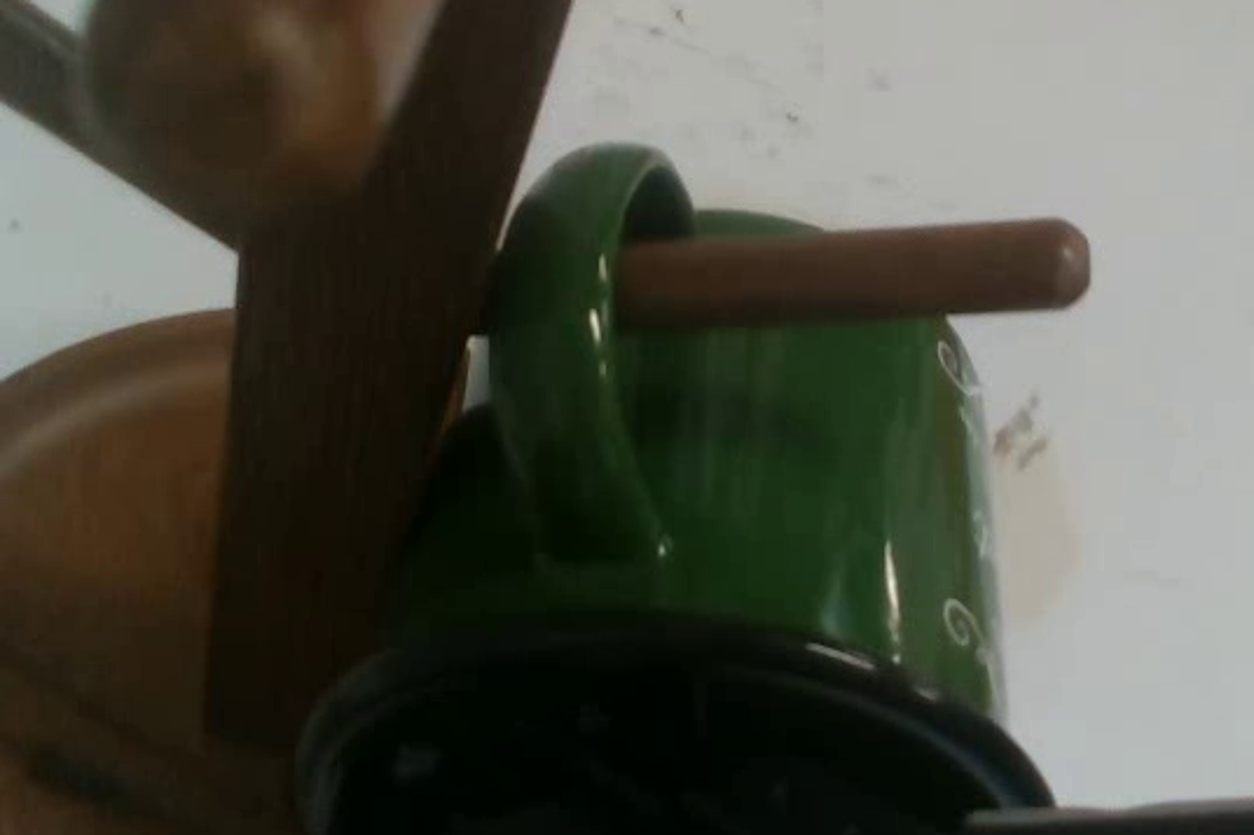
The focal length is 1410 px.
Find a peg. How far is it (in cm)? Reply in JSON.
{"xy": [866, 274], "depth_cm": 13.8}
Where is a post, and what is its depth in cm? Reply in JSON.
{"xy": [401, 253], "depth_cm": 13.2}
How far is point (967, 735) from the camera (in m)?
0.147
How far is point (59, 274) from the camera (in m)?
0.291
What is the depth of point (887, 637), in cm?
14.9
